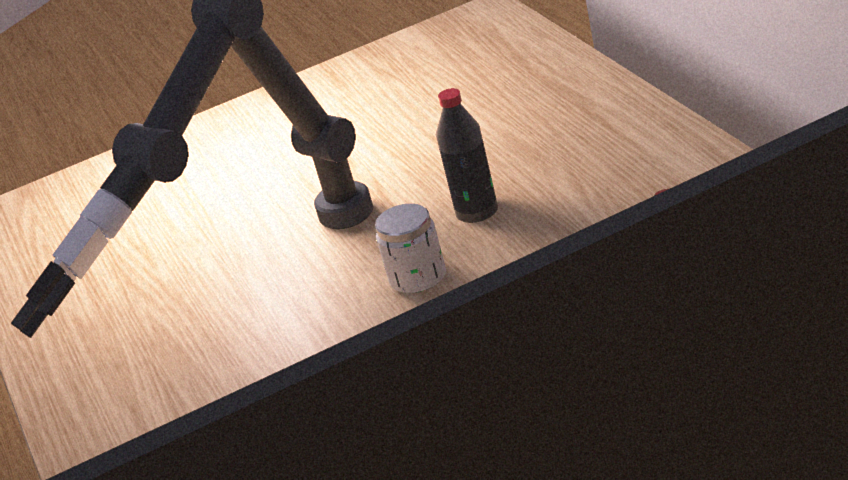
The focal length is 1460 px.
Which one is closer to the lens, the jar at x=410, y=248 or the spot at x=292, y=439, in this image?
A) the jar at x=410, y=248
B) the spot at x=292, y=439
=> B) the spot at x=292, y=439
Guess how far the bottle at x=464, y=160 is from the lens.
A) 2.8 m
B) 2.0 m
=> B) 2.0 m
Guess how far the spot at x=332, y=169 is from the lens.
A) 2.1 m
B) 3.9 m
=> A) 2.1 m
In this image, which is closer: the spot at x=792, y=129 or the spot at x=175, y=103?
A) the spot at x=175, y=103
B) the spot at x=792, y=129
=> A) the spot at x=175, y=103
